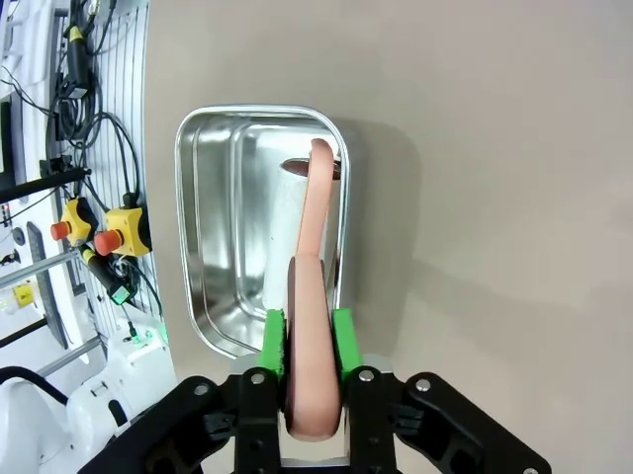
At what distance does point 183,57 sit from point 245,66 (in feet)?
0.247

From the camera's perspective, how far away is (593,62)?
14.4 cm

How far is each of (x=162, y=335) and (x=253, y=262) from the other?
478 millimetres

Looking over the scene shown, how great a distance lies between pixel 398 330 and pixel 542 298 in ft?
0.353

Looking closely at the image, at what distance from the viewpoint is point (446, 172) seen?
20.9 cm

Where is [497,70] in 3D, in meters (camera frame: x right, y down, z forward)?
(0.106, -0.102, 0.175)

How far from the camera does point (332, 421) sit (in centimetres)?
10.1

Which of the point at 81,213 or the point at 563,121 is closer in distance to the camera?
the point at 563,121

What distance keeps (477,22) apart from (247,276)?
0.862 feet

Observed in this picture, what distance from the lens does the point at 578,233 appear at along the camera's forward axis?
179mm

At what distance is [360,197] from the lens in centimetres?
24.0

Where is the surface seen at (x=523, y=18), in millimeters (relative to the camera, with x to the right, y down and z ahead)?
(122, -133, 156)

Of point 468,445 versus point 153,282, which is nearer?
point 468,445

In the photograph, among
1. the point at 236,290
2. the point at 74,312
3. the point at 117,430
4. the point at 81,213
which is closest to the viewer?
the point at 236,290

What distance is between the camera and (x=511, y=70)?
171 mm

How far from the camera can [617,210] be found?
0.533ft

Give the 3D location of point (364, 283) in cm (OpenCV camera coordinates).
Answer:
(3.4, 2.9, 25.9)

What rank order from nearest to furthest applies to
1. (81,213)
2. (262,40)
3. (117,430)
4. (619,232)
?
1. (619,232)
2. (262,40)
3. (117,430)
4. (81,213)

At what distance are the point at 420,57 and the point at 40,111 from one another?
89.0 cm

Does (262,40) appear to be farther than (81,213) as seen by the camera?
No

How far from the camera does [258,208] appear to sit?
280mm

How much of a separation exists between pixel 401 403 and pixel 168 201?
30.4 cm

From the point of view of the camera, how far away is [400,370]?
267mm
